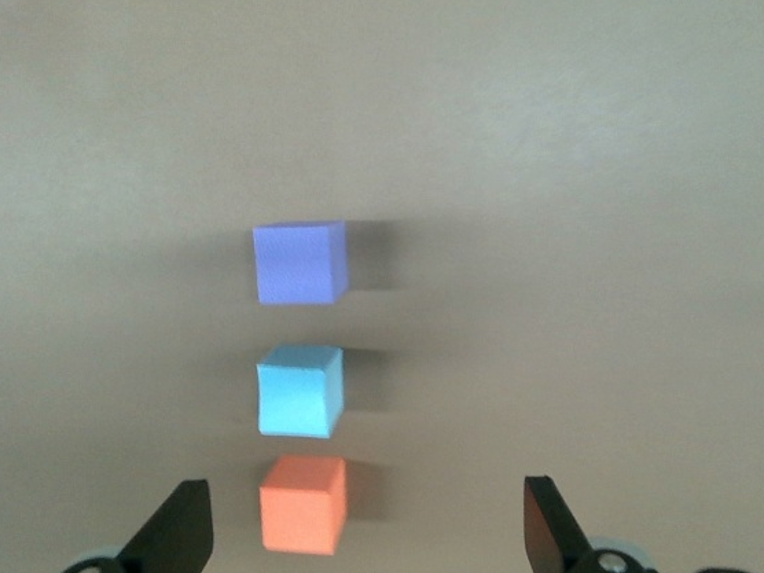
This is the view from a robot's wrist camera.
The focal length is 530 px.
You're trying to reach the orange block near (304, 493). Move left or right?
left

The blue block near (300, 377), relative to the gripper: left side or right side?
left

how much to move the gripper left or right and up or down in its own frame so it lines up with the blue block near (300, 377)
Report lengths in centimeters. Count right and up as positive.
-7.0, -3.9

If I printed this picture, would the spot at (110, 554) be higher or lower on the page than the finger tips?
lower

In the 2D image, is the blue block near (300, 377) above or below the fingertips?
above

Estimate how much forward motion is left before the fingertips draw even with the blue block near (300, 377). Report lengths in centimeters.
26.4

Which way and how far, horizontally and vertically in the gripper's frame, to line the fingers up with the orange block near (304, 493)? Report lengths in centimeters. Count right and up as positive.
-7.2, -14.7

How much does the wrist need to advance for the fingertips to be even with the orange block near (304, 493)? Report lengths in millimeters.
280

